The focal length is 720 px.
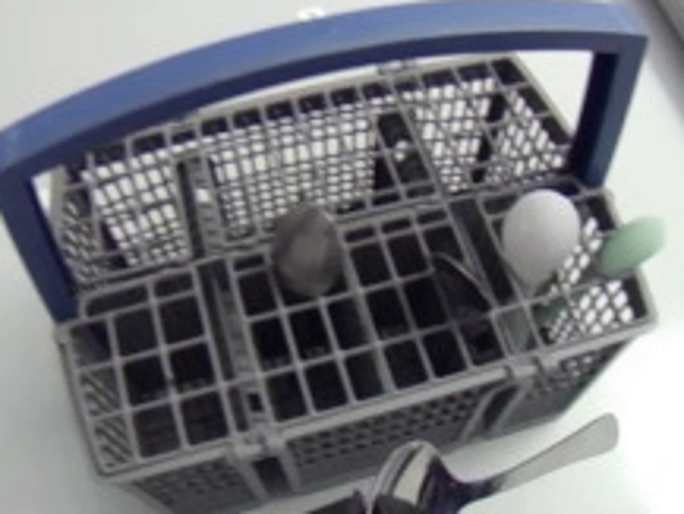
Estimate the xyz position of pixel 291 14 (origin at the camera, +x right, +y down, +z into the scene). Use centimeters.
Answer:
(-3.8, -18.1, 51.1)

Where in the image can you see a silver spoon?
(562, 452)

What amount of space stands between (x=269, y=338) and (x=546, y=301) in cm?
10.5

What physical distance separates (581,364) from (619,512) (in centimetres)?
11.3

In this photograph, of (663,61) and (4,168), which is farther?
(663,61)

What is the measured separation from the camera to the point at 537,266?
10.02 inches

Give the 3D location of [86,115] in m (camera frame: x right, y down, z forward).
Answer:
(-0.069, -0.039, 0.183)

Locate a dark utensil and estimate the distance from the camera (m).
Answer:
(310, 250), 0.253 m

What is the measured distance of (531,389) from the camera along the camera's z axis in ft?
0.951

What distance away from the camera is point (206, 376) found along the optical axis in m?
0.255

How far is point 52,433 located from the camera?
0.356 m

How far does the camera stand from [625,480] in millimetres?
341

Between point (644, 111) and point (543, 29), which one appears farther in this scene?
point (644, 111)

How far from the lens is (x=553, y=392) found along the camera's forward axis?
309mm

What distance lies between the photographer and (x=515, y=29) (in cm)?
19.7

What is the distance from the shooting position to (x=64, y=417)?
1.184 ft

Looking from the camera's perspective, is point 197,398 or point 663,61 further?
point 663,61

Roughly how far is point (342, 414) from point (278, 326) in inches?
1.66

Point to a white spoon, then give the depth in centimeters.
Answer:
(543, 228), 24.4 centimeters

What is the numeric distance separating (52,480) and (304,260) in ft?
0.667
